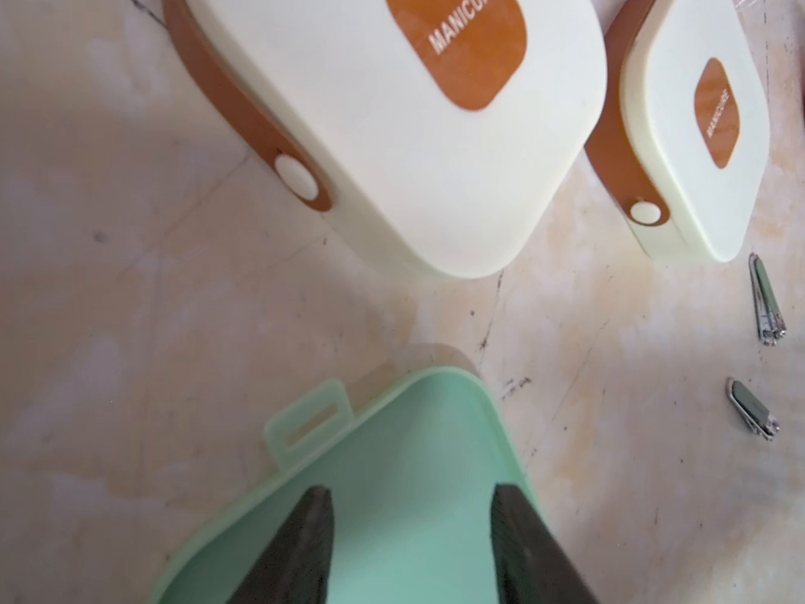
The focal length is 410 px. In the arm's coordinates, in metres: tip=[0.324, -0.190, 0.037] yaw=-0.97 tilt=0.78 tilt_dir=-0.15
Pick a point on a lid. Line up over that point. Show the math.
Lid: at (388, 451)
Going straight down, the gripper lands at: (369, 480)
Error right in the picture ≈ 0.005 m
Error up in the picture ≈ 0.006 m
Picture right, in the arm's axes = (cos(yaw), sin(yaw)) = (cos(-0.97), sin(-0.97)) = (0.565, -0.825)
Picture up, in the arm's axes = (-sin(yaw), cos(yaw)) = (0.825, 0.565)
Move = error right * picture right + error up * picture up = 0.005 * (0.565, -0.825) + 0.006 * (0.825, 0.565) = (0.008, -0.001) m
New position = tip + move = (0.324, -0.190) + (0.008, -0.001) = (0.332, -0.191) m
Length of the move = sqrt(0.008^2 + (-0.001)^2) = 0.008 m
Already lined up (within 0.02 m)? 0.008 < 0.02, so yes
